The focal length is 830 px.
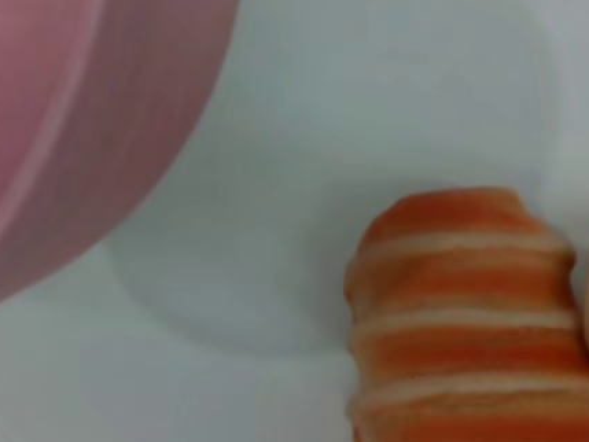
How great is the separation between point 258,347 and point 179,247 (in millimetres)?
46

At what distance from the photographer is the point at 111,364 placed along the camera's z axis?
0.866ft

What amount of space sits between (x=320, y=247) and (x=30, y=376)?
0.102 m

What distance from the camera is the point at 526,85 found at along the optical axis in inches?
10.68

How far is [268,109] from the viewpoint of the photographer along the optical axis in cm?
29.2

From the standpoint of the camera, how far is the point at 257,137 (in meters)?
0.288

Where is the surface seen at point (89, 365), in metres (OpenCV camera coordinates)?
(-0.065, 0.046, 0.265)

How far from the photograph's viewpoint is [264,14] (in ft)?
1.021

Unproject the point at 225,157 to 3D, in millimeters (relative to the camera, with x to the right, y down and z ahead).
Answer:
(-24, -22, 288)

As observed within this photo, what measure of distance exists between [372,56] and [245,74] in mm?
47

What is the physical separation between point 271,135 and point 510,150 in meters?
0.079

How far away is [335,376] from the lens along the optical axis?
245mm

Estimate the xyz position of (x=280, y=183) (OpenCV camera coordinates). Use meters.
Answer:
(-0.005, -0.013, 0.278)

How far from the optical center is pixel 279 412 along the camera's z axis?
0.802 ft

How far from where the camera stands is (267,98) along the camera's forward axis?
29.4 centimetres

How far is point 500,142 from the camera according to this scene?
10.44 inches

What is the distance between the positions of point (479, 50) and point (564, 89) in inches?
1.24

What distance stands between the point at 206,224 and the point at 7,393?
0.084 meters
